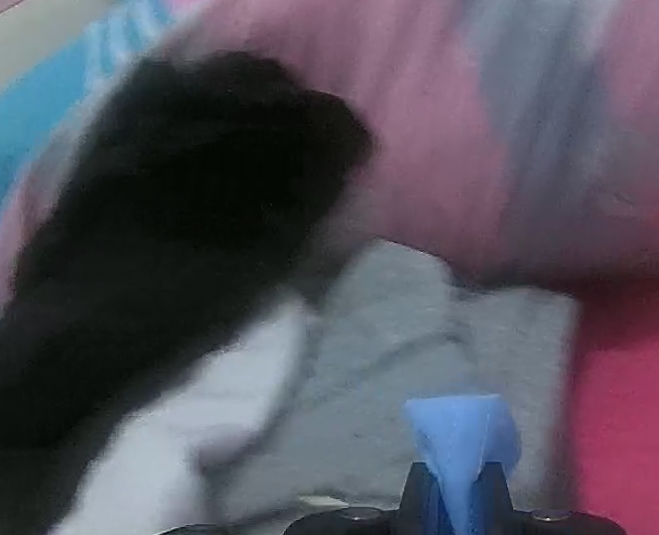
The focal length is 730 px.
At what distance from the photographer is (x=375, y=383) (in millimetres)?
325

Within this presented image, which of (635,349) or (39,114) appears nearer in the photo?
(635,349)

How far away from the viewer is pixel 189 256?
1.148ft

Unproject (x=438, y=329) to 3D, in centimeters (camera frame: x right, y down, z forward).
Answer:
(4.9, 2.8, 33.2)

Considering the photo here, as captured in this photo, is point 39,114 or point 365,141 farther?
point 39,114

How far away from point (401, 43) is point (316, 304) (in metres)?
0.13

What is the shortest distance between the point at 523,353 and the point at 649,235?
0.277 ft

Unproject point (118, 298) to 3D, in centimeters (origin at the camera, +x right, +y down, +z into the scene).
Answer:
(-10.1, 1.4, 34.4)

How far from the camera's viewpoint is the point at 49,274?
14.68 inches

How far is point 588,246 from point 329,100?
0.14 m

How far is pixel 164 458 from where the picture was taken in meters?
0.28

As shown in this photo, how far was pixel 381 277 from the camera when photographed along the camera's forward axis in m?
0.36

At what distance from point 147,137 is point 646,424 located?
0.27 m

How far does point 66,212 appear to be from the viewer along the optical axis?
37.6cm

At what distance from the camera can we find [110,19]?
51.6cm

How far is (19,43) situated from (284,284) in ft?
3.07

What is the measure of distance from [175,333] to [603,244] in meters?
0.21

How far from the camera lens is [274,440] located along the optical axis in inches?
12.31

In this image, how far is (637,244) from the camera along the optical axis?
1.119 ft

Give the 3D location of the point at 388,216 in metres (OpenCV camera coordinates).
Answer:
(0.029, -0.025, 0.364)
